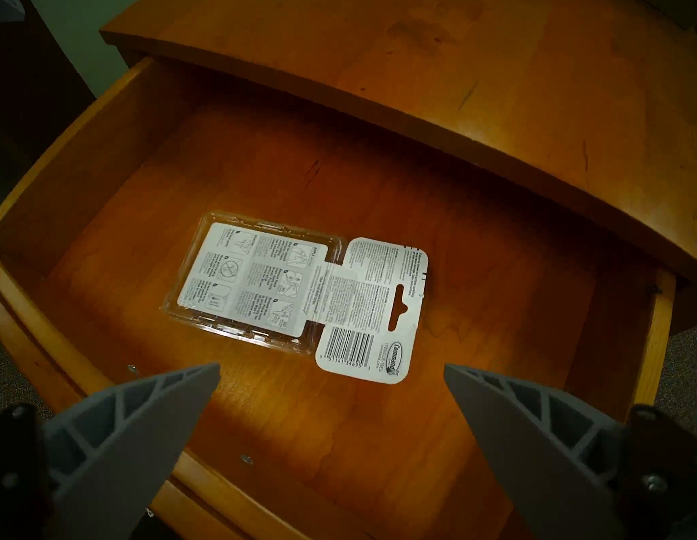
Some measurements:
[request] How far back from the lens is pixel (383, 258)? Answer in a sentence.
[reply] From the viewpoint of this photo, pixel (383, 258) is 231 mm away.
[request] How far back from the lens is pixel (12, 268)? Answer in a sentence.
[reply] From the viewpoint of this photo, pixel (12, 268) is 195 mm away.
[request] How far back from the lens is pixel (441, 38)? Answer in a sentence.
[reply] From the viewpoint of this photo, pixel (441, 38) is 215 mm away.
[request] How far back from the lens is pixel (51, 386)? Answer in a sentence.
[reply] From the viewpoint of this photo, pixel (51, 386) is 145 mm away.
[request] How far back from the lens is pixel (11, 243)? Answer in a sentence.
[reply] From the viewpoint of this photo, pixel (11, 243) is 213 mm away.
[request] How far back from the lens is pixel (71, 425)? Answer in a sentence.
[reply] From the viewpoint of this photo, pixel (71, 425) is 56 mm away.
